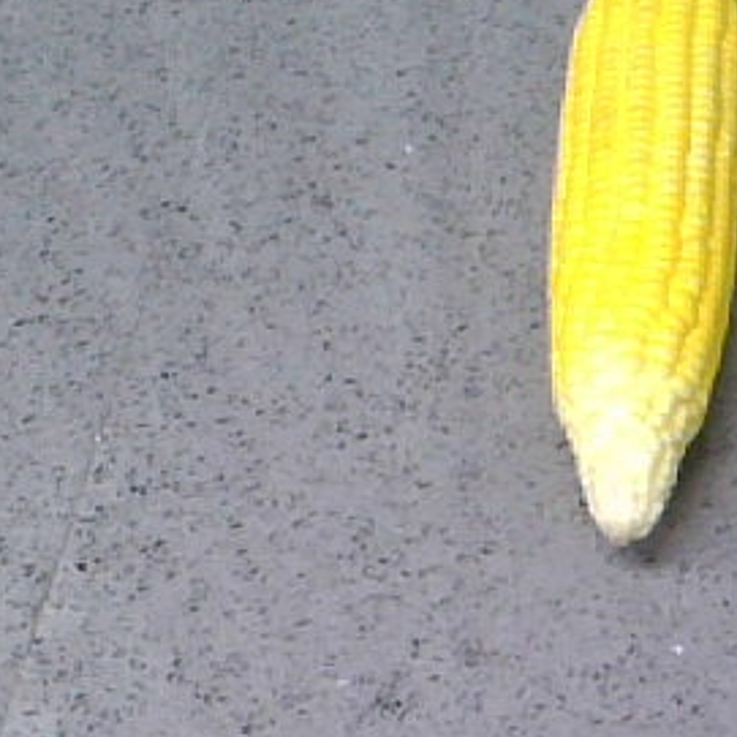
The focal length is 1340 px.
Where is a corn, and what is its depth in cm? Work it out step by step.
Pixel: (651, 148)
Edge pixels: (552, 239), (736, 257)
Size in the image = √((736 - 552)² + (257 - 239)²) = 185 px
Actual size ≈ 4.5 cm
Distance = focal length × actual size / size in the image = 1340 × 4.5 / 185 = 32.6 cm
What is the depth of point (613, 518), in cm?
29.9
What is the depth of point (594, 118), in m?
0.35
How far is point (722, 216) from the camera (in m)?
0.33
